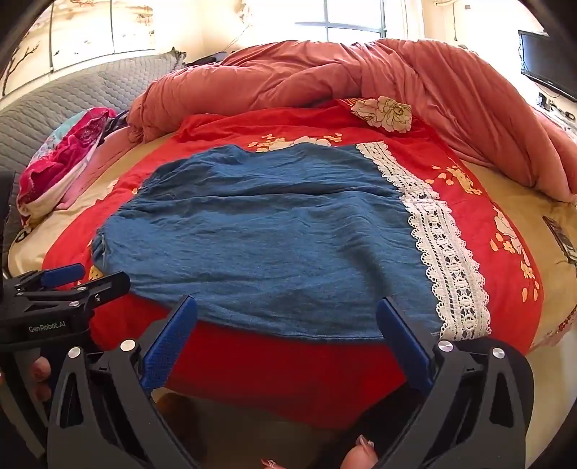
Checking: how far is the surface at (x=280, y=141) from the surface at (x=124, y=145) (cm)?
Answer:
Best guess: 78.4 centimeters.
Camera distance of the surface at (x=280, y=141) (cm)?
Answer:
About 48.1 centimeters from the camera.
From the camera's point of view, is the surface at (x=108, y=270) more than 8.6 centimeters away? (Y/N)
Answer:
Y
